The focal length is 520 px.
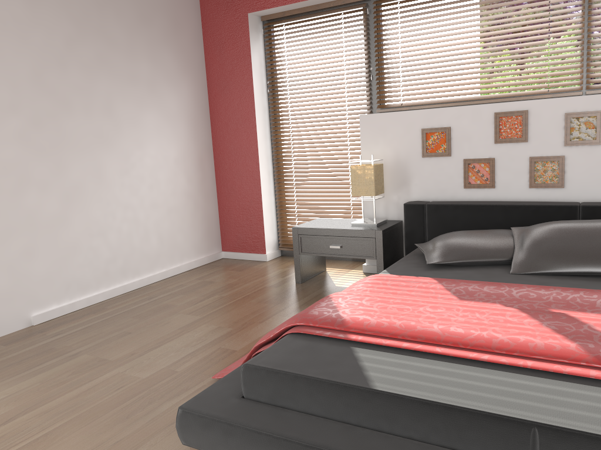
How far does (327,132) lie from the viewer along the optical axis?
431 centimetres

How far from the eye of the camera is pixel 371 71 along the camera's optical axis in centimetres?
406

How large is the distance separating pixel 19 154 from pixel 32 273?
0.74 metres

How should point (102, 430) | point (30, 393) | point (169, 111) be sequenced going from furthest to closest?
point (169, 111) → point (30, 393) → point (102, 430)

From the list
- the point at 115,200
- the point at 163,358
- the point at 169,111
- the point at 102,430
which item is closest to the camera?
the point at 102,430

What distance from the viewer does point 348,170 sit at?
427 centimetres

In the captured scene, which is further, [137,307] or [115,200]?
[115,200]

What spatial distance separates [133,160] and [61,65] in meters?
0.82

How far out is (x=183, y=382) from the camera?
7.70 feet

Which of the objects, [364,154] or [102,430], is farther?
[364,154]

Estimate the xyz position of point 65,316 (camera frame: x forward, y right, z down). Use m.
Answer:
(3.41, -1.54, 0.60)

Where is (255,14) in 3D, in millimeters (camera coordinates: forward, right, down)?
(4357, -381, -1761)

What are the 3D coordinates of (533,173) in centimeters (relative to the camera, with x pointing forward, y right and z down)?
(331, 148, -33)

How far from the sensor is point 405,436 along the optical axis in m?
1.50

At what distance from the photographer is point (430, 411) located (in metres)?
1.45

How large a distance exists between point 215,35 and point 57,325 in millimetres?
2702

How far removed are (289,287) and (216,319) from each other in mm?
732

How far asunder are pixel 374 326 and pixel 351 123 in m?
2.57

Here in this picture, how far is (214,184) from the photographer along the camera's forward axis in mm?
4757

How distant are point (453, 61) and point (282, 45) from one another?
1.48m

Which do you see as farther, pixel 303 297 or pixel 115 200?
pixel 115 200

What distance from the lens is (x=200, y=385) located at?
90.9 inches

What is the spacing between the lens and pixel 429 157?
3638 mm
